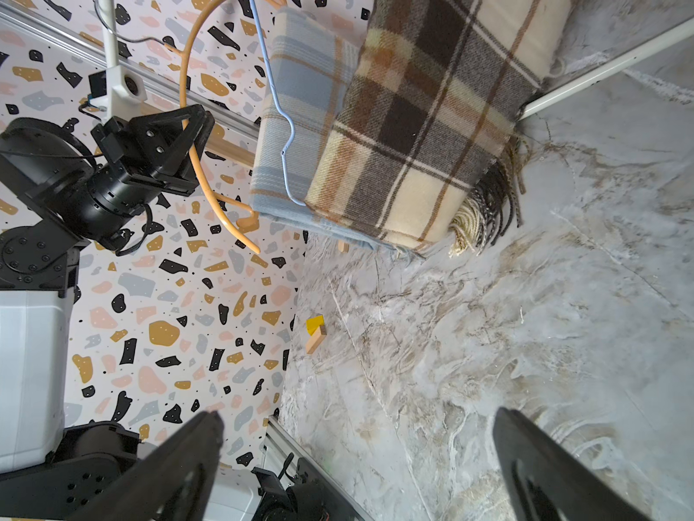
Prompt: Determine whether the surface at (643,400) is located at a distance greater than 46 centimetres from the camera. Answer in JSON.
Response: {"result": false}

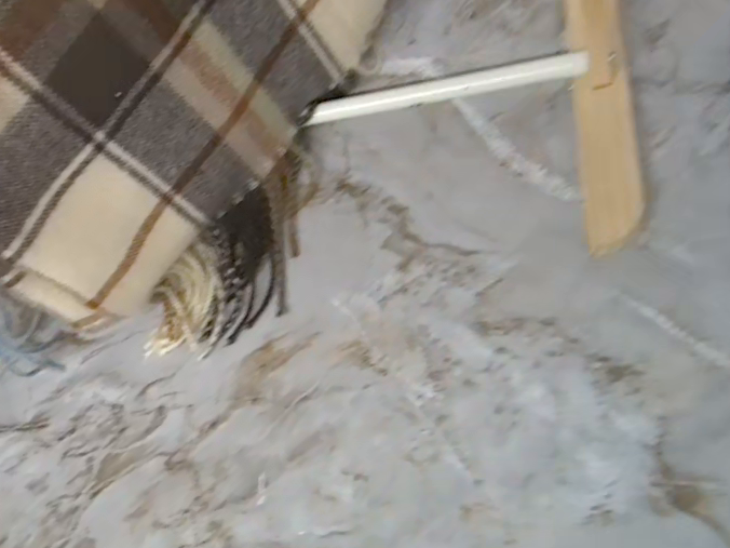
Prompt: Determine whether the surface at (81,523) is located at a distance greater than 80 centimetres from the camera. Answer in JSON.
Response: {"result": false}

